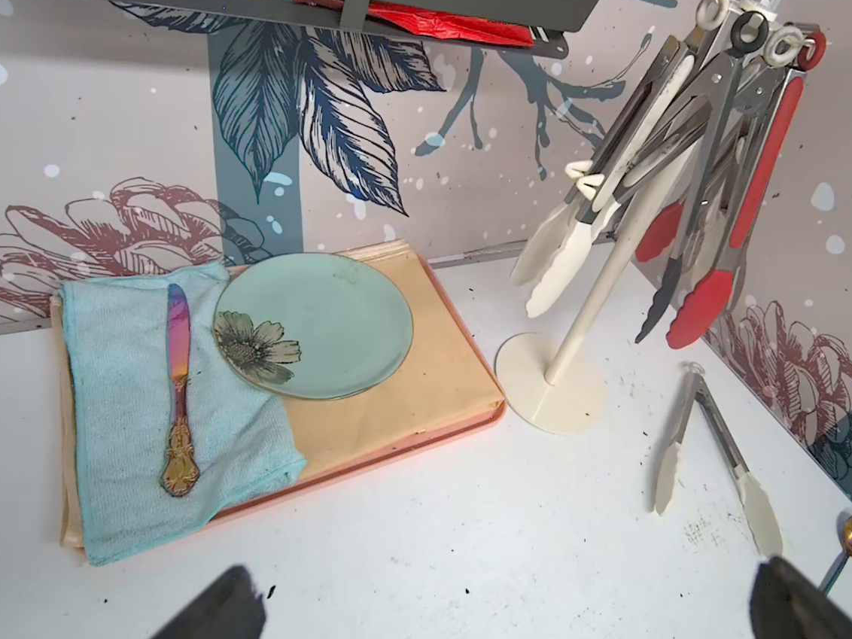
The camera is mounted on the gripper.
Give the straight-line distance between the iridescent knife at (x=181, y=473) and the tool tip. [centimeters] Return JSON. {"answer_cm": 40.8}
